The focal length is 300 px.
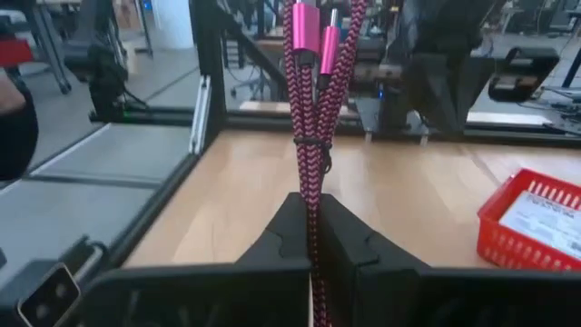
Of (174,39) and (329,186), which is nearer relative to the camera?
(329,186)

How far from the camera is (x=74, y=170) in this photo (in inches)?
75.67

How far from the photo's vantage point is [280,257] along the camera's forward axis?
0.204 feet

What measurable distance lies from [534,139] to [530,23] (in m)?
4.616

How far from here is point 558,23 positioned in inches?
149.43

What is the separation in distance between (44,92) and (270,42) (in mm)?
3068

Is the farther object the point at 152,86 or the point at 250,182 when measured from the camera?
the point at 152,86

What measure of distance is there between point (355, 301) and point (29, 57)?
387.0cm

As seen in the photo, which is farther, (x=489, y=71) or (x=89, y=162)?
(x=89, y=162)

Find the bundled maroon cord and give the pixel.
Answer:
(311, 186)

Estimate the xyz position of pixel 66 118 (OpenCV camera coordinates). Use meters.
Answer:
(-2.049, -0.411, 2.701)

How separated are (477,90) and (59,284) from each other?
398mm

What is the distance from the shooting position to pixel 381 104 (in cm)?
59.7

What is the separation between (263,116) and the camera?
641 mm

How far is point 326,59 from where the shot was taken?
10.6 cm

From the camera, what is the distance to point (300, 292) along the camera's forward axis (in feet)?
0.117

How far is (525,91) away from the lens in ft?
0.943

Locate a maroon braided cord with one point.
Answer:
[310, 110]

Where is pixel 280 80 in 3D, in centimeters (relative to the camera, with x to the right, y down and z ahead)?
(-1.6, -16.0, 57.1)
